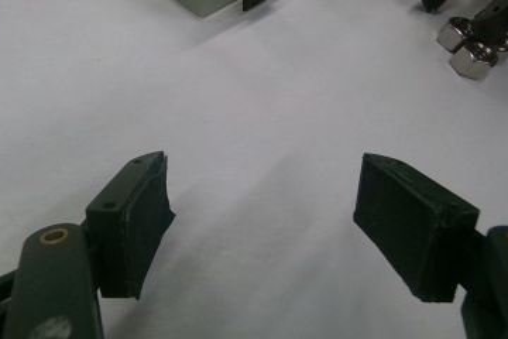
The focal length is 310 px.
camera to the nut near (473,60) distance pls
Roughly 18 cm.
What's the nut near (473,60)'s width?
Around 2 cm, I'd say.
